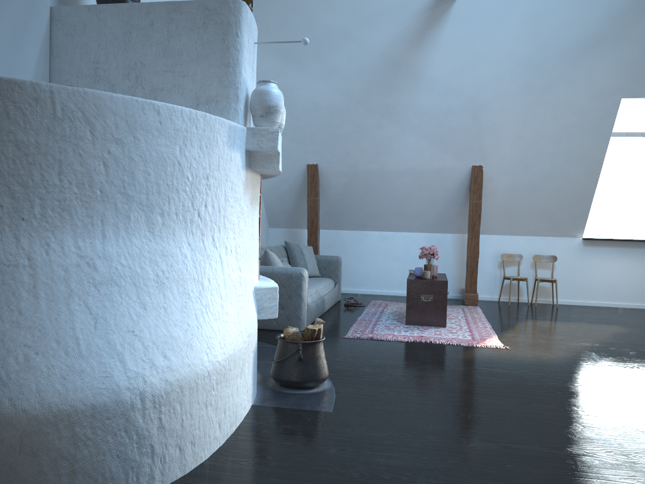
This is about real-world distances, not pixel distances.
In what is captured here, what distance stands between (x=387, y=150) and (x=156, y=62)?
456cm

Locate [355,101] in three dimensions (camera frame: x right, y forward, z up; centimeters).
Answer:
(41, 699, 175)

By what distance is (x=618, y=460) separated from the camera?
2584mm

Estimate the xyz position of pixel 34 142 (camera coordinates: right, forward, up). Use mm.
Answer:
(-1146, 2226, 395)

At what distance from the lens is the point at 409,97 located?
6841 mm

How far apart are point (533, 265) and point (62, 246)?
704 cm

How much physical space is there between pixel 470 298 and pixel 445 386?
159 inches

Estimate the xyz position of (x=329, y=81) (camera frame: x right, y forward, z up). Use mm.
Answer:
(81, 6867, 1971)

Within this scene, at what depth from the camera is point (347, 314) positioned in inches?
255

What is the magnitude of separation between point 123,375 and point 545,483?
177cm

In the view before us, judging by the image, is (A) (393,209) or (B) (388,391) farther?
(A) (393,209)

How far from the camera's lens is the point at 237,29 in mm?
3159

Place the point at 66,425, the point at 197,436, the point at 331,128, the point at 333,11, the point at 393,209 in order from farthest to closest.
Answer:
the point at 393,209 → the point at 331,128 → the point at 333,11 → the point at 197,436 → the point at 66,425

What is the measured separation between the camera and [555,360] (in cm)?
454

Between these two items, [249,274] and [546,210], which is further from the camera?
[546,210]

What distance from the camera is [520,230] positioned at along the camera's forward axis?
26.0ft

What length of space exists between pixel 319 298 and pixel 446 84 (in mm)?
2953

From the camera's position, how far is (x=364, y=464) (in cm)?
246

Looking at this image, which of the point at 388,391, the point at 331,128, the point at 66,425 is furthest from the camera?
the point at 331,128

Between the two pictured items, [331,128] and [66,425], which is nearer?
[66,425]

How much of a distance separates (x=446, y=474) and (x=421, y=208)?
19.1 feet

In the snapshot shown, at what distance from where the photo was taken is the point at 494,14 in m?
6.02

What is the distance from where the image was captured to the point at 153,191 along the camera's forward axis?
2.54 meters
